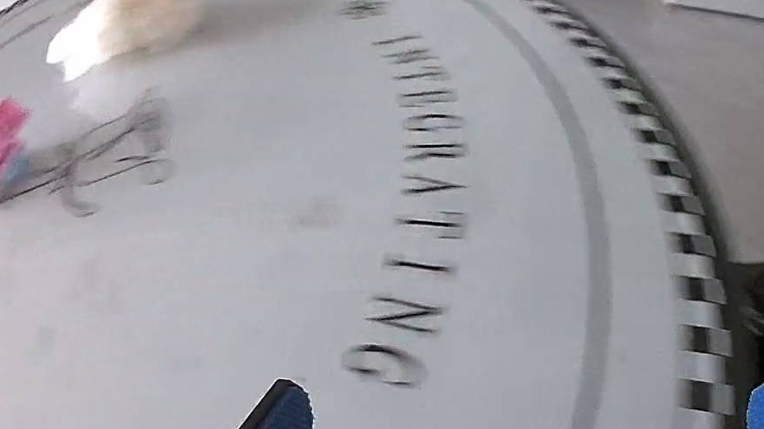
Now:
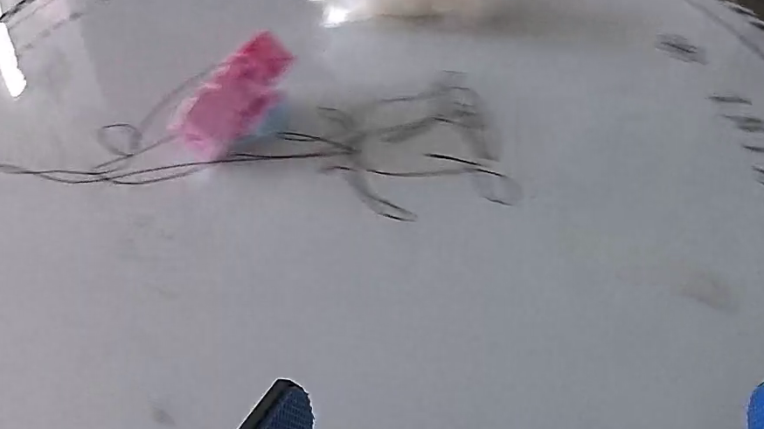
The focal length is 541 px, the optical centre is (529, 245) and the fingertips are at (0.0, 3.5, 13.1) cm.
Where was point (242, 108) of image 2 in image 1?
out of view
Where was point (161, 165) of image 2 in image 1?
out of view
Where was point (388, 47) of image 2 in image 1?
[121, 81]
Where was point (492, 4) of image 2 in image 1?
[186, 22]
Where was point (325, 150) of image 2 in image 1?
[52, 178]
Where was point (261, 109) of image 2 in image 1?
[8, 159]
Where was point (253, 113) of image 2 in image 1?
[2, 164]
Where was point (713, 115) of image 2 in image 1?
[374, 58]
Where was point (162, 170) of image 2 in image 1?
out of view
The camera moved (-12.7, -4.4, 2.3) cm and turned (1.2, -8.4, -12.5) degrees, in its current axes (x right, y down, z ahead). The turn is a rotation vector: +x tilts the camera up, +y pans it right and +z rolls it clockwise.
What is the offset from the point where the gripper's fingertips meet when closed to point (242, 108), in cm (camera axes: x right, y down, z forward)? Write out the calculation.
In image 1: out of view, so can't triangulate
Depth by eye ~ 20.0 cm
Right of the camera ~ -12.2 cm
Down from the camera ~ -5.8 cm
From the fingertips = (right, down, depth) - fingertips = (-12.2, -5.8, 20.0) - (0.0, 3.5, 13.1) = (-12.2, -9.3, 6.9) cm
Between the fingers? no
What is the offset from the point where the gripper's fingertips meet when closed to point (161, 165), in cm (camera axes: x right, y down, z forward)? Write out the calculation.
In image 1: out of view, so can't triangulate
Depth by eye ~ 20.2 cm
Right of the camera ~ -16.8 cm
Down from the camera ~ -3.6 cm
From the fingertips = (right, down, depth) - fingertips = (-16.8, -3.6, 20.2) - (0.0, 3.5, 13.1) = (-16.8, -7.1, 7.1) cm
Between the fingers? no
